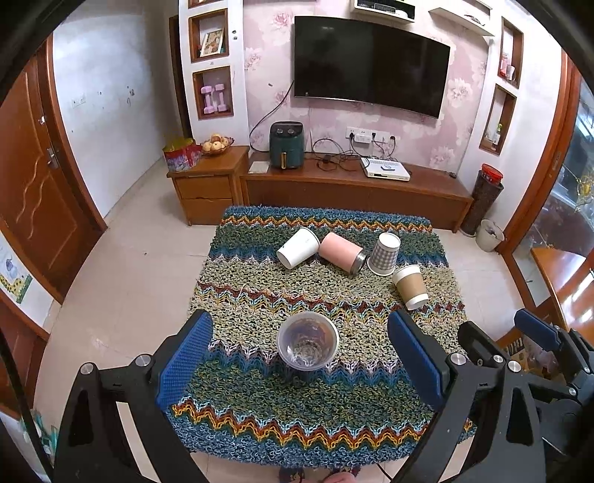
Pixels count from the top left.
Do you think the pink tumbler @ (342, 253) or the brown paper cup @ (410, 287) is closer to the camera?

brown paper cup

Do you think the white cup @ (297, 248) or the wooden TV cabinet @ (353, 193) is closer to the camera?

white cup

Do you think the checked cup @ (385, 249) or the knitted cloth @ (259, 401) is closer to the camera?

knitted cloth

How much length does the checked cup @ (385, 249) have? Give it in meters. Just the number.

0.103

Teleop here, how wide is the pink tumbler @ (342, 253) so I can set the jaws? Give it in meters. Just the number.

0.065

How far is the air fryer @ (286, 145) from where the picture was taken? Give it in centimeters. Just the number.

132.4

